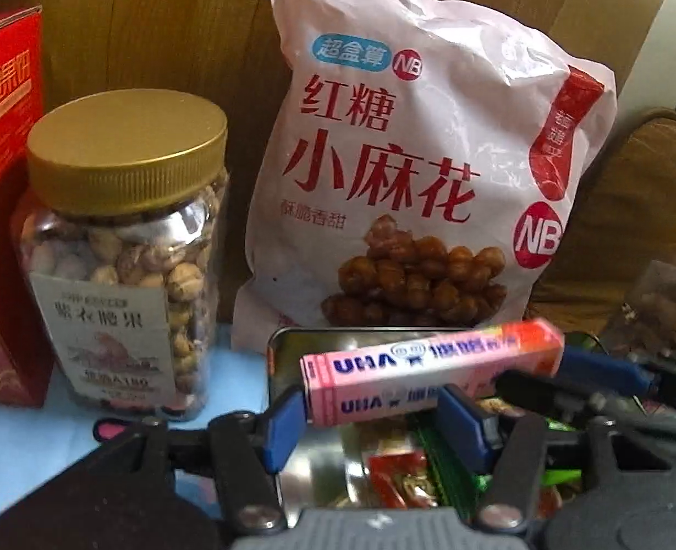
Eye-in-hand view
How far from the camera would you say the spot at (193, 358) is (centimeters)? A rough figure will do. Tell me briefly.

The range from the camera to the spot at (193, 358) is 19 centimeters.

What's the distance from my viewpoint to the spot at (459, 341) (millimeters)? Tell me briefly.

The spot at (459, 341) lies at roughly 168 millimeters from the camera.

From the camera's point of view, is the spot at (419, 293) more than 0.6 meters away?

nope

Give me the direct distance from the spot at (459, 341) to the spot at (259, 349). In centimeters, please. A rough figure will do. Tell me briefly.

The real-world distance between the spot at (459, 341) and the spot at (259, 349) is approximately 14 centimeters.

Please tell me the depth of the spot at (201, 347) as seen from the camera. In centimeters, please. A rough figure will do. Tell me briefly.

In this image, the depth of the spot at (201, 347) is roughly 19 centimeters.

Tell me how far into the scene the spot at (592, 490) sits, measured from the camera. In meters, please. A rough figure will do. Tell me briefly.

Relative to the camera, the spot at (592, 490) sits at a depth of 0.06 meters.

